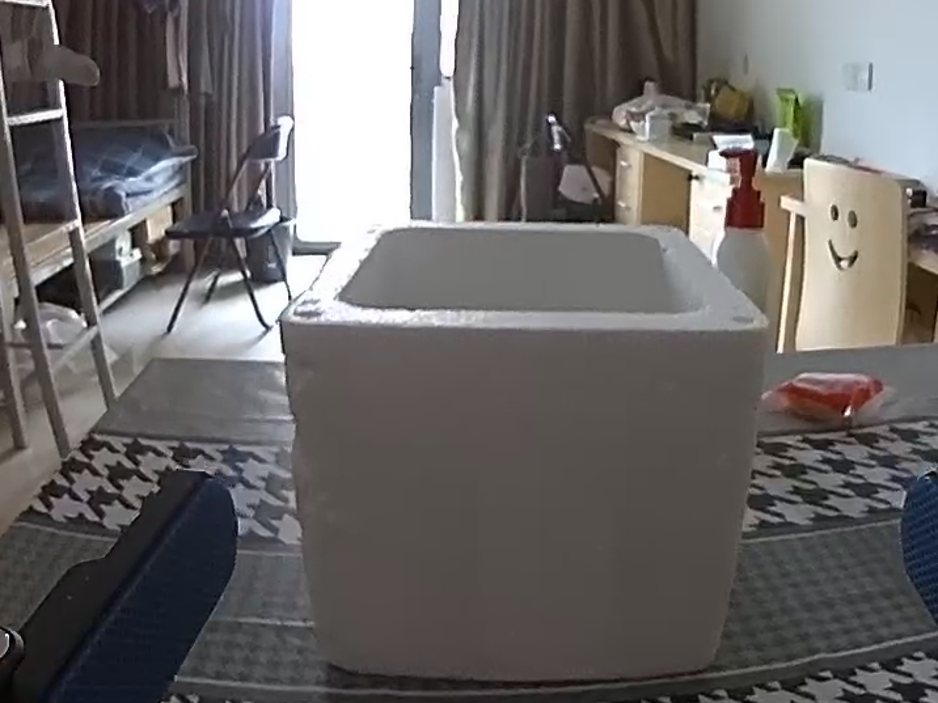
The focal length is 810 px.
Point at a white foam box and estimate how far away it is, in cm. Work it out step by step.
Position in the image: (528, 411)
Edges: (294, 452), (752, 452)
Size in pixels = 752 − 294 = 458 px
Real size ≈ 16.6 cm
Distance = focal length × real size ÷ size in pixels = 810 × 16.6 ÷ 458 = 29.4 cm
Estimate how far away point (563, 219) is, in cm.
348.2
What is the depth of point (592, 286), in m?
0.424
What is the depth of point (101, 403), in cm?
206.7
